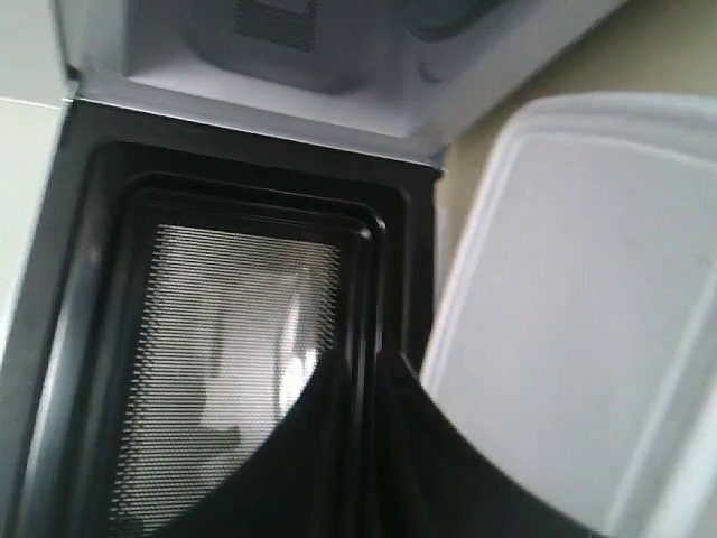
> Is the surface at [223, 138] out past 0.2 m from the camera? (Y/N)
Y
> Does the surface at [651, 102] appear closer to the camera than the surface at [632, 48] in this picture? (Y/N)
Y
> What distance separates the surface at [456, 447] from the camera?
approx. 0.080 m
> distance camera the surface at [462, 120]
approx. 0.352 m
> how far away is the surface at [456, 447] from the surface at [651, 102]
approx. 0.134 m
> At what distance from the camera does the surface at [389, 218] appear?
approx. 0.368 m
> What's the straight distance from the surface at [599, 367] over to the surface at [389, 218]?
approx. 0.215 m
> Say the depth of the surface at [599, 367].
approx. 0.166 m
